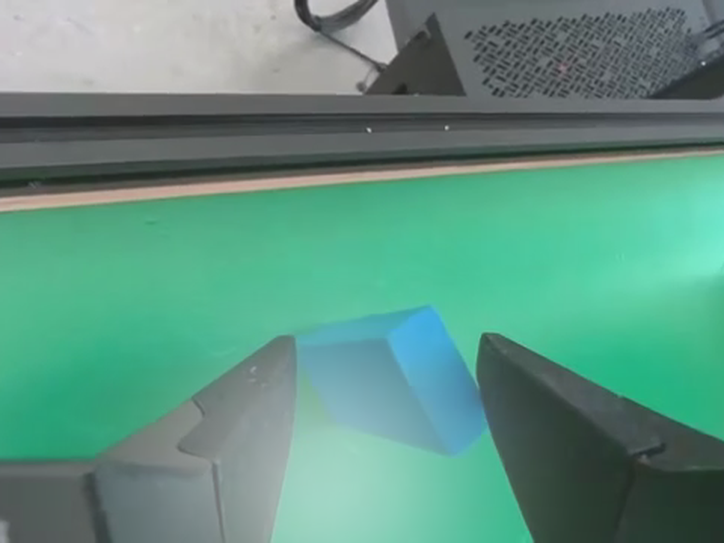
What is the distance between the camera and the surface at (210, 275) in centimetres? 13.6 centimeters
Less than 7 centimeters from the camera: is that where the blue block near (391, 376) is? no
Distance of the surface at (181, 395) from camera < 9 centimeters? no
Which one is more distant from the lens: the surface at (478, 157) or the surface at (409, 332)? the surface at (478, 157)
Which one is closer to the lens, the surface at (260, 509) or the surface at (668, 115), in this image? the surface at (260, 509)
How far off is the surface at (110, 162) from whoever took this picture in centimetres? 12.1 centimeters
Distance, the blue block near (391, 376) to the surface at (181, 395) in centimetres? 6.0 centimeters
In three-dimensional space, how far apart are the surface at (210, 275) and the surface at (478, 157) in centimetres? 11.0 centimeters
